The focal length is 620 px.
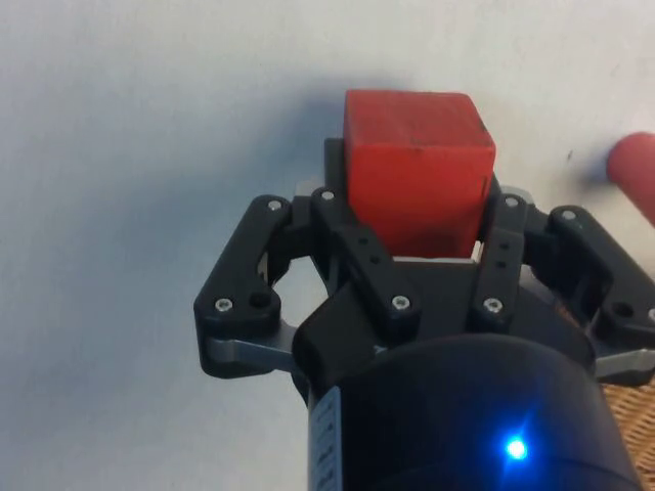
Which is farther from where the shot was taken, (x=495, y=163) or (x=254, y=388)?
(x=254, y=388)

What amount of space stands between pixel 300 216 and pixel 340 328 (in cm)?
6.0

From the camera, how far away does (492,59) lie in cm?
27.1

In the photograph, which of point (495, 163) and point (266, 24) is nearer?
point (266, 24)

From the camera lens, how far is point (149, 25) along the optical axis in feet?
0.83

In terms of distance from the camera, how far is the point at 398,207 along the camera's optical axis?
18.8 cm

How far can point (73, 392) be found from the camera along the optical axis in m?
0.37

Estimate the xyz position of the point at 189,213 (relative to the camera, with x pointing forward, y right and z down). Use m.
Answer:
(0.305, -0.068, -0.021)

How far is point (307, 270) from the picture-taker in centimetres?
33.0

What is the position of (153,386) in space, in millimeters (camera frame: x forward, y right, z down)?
(372, -105, 77)

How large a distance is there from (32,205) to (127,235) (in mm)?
45

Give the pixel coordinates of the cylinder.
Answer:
(635, 173)

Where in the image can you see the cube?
[415,169]

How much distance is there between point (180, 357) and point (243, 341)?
22.3 cm

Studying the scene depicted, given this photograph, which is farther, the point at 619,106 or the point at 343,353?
the point at 619,106

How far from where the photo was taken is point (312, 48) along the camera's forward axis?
263 millimetres

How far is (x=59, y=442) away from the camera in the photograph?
15.52 inches

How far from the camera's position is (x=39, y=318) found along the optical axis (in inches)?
13.22
